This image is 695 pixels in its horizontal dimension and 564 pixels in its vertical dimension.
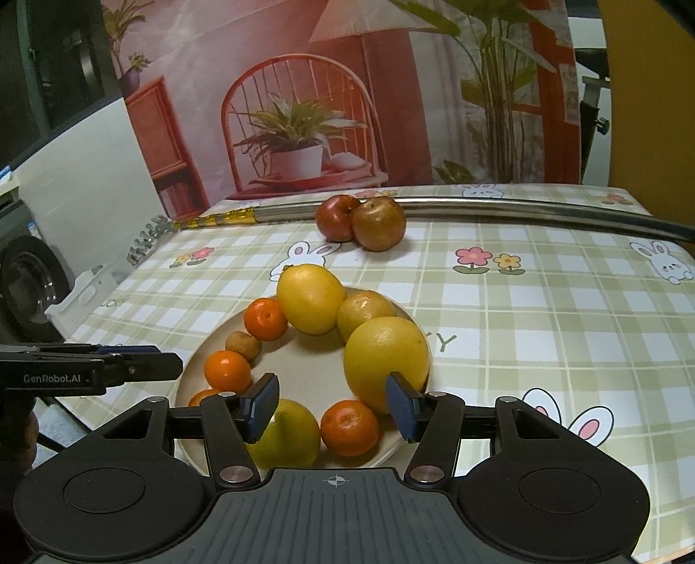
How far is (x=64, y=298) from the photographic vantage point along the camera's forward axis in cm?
113.0

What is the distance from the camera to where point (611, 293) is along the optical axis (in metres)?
0.24

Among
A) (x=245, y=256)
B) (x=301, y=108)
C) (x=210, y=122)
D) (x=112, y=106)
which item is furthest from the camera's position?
(x=112, y=106)

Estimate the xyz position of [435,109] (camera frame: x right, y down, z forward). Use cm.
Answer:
(22.4, -43.8, 60.8)

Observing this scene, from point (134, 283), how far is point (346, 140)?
0.56 metres

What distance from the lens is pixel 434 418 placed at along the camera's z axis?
8.3 cm

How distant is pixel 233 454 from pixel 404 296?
0.26 meters

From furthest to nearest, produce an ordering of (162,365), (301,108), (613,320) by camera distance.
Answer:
(301,108)
(613,320)
(162,365)

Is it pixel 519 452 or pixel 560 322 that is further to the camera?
pixel 560 322

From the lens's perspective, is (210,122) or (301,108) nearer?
(301,108)

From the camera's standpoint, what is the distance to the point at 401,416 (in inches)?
4.23

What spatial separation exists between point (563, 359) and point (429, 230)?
0.25m

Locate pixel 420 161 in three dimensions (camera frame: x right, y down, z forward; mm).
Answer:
(204, -343, 703)

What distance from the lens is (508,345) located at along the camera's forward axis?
233 millimetres

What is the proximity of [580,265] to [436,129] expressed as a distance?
507 mm

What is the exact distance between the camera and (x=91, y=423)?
10.14 inches

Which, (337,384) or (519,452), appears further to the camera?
(337,384)

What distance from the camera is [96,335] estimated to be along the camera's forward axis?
39.0 centimetres

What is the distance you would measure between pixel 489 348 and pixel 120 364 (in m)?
0.26

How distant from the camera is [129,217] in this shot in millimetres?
1245

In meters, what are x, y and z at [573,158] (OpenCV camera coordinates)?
(0.559, -0.347, 0.554)

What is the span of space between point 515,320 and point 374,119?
1.991ft

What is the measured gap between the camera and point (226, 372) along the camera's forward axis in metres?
0.23
